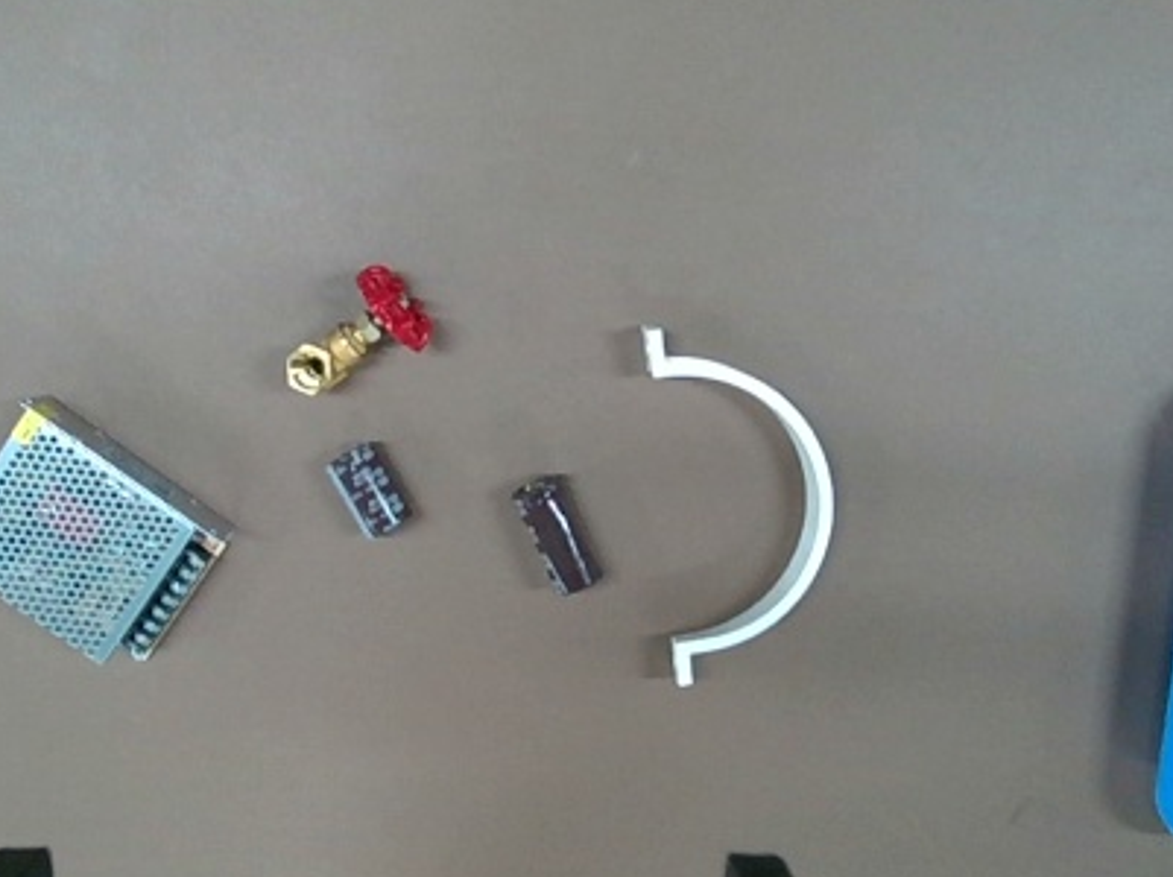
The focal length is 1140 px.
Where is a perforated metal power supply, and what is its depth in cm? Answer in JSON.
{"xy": [71, 530], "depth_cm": 60.9}
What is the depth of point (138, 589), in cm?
61.4
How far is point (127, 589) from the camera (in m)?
0.614
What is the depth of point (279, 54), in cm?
59.7
